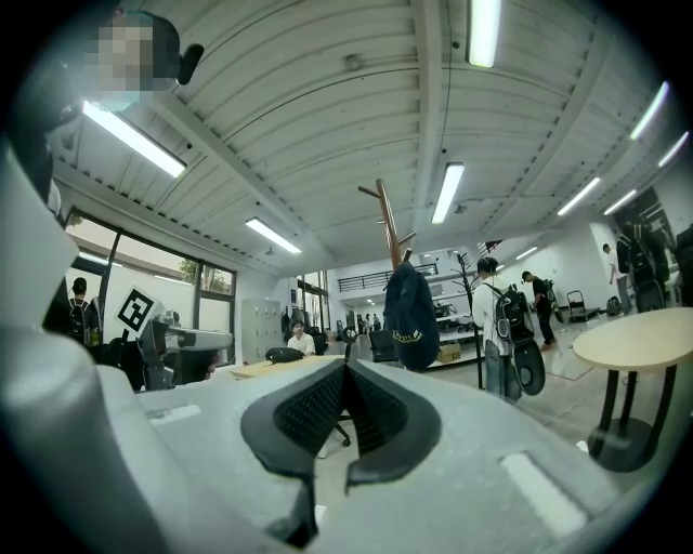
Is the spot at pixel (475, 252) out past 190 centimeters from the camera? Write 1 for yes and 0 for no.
1

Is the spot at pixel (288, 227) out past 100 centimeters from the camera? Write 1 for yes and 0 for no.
1

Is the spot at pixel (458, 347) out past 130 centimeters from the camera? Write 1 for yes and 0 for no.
1

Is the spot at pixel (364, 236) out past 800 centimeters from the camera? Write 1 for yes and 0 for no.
0

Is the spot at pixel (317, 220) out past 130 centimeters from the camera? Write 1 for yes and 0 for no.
1

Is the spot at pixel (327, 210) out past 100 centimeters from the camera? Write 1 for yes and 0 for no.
1

